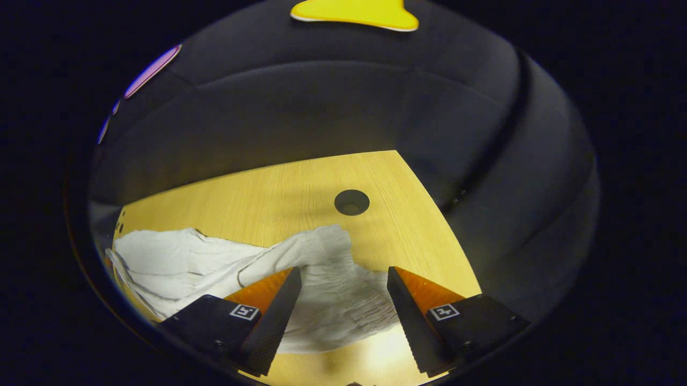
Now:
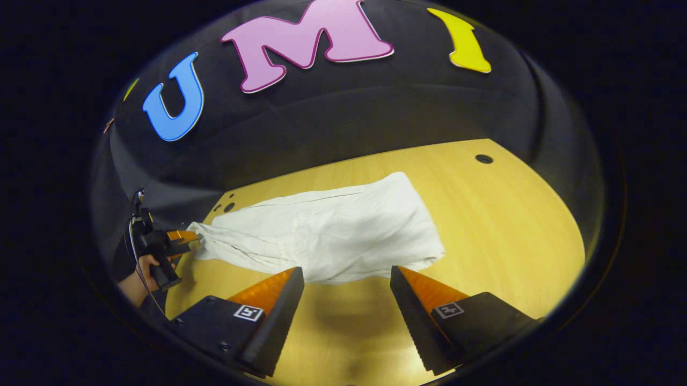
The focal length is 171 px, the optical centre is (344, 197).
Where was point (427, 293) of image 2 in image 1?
on the gripper
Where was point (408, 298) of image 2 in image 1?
on the gripper
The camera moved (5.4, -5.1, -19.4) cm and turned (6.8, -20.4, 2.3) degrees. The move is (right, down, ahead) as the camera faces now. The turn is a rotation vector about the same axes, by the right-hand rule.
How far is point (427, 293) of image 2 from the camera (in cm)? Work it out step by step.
In image 1: it moves with the camera, so can't triangulate
Depth by eye ≈ 8.9 cm
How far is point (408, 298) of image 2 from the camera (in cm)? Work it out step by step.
In image 1: it moves with the camera, so can't triangulate
Depth by eye ≈ 9.3 cm
